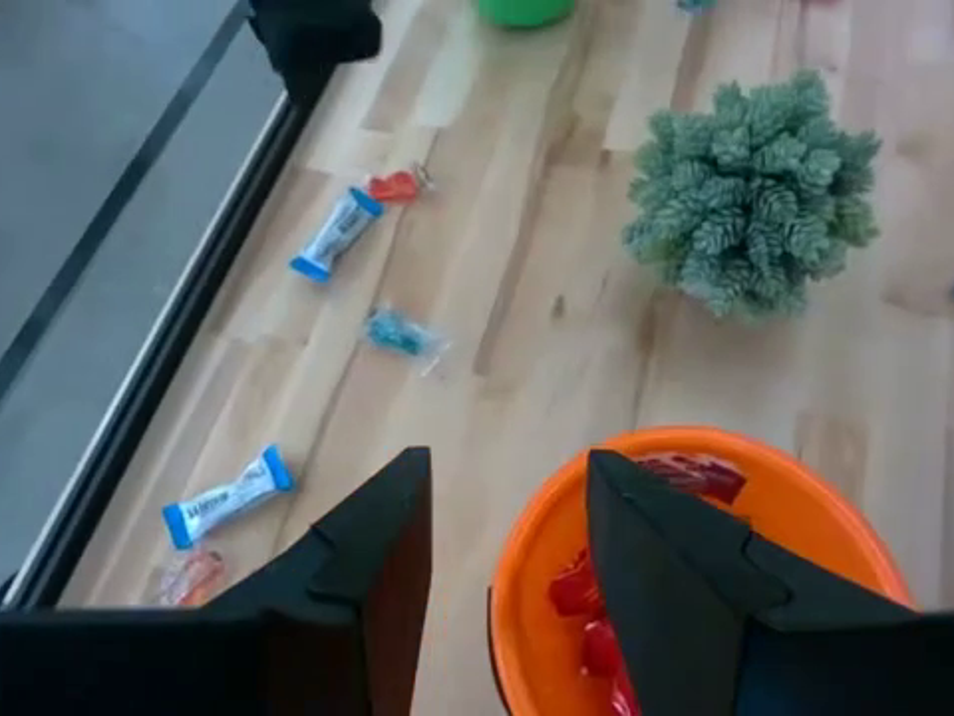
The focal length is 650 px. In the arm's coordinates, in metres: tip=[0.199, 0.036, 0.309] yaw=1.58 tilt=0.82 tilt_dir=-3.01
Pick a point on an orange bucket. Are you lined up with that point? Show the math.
Orange bucket: at (790, 504)
Where the gripper would land if lowered straight down: (541, 614)
Gap right in the image ≈ 0.116 m
Gap up in the image ≈ 0.042 m
Image right, in the arm's axes = (cos(yaw), sin(yaw)) = (cos(1.58), sin(1.58)) = (-0.009, 1.000)
Image up, in the arm's axes = (-sin(yaw), cos(yaw)) = (-1.000, -0.009)
Move = gap right · image right + gap up · image up = 0.116 · (-0.009, 1.000) + 0.042 · (-1.000, -0.009) = (-0.043, 0.116) m
Target = tip + move = (0.199, 0.036) + (-0.043, 0.116) = (0.156, 0.152) m
Distance to move = √((-0.043)² + 0.116²) = 0.124 m
Lined up (within 0.02 m)? 0.124 ≥ 0.02, so no
